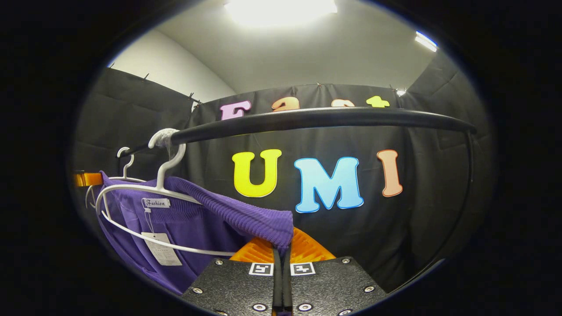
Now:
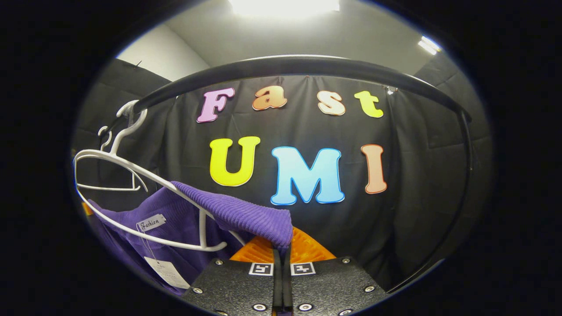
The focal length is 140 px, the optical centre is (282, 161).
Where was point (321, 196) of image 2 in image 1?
[342, 202]
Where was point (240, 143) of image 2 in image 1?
[262, 156]
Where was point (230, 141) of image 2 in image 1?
[252, 154]
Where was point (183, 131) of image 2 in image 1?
[204, 145]
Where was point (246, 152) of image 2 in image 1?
[268, 165]
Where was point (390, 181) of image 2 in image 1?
[405, 184]
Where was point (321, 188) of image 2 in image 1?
[342, 194]
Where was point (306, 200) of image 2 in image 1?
[328, 206]
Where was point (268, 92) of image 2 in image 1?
[283, 104]
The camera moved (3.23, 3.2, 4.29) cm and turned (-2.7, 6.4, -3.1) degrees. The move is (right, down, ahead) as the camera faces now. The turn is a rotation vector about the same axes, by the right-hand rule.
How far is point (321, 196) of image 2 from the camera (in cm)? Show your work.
In image 1: (342, 202)
Lens distortion: too large to triangulate
Depth ≈ 63.5 cm
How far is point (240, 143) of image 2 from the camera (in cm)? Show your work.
In image 1: (262, 156)
Lens distortion: small
Corrected for the turn = (262, 156) rotated by (2.7, -6.4, 3.1) degrees = (246, 148)
Disparity in x = 246 - 240 = 6 px, too small to triangulate
Depth ≈ 75.9 cm
